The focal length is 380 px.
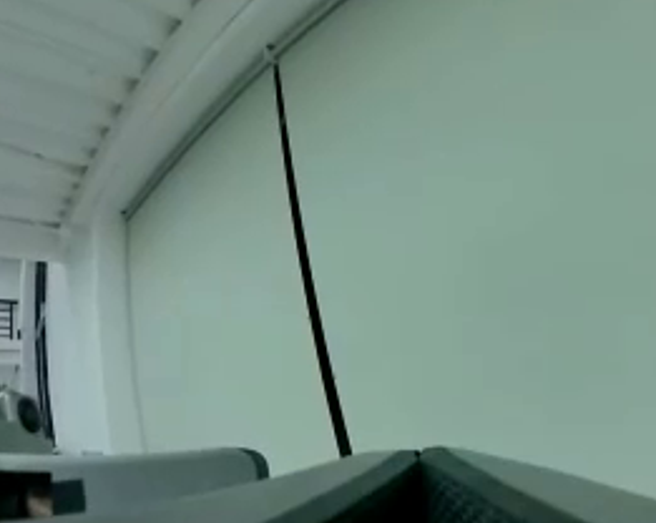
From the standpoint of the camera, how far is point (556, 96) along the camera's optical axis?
0.77m

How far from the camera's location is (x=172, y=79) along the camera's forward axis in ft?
6.07

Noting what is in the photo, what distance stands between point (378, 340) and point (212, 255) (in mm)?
1005

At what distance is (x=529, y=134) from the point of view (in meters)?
0.81

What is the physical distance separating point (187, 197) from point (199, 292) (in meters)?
0.55

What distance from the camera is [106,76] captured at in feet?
6.51

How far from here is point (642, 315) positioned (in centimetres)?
60.0

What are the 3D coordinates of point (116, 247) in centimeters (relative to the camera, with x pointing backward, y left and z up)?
(-264.9, 150.4, 9.7)

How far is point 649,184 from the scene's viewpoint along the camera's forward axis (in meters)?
0.61

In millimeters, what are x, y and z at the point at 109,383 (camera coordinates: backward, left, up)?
(-2307, 1414, -754)

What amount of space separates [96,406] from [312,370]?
196.6 centimetres

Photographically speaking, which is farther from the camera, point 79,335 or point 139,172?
point 79,335

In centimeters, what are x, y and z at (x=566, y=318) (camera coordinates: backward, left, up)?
(-71.5, -51.9, -12.8)

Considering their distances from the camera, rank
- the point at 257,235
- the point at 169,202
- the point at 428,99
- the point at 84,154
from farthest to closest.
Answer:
the point at 84,154 → the point at 169,202 → the point at 257,235 → the point at 428,99

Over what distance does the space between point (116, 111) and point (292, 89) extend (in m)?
1.41

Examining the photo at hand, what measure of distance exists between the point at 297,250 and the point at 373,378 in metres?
0.53

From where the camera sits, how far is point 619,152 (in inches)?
25.86

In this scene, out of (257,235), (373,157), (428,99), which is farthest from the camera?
(257,235)

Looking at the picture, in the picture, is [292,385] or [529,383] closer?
[529,383]

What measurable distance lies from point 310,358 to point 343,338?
0.527ft

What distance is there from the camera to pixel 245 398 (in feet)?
4.96

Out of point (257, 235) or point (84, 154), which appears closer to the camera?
point (257, 235)

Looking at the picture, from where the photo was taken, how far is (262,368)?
144.4 cm
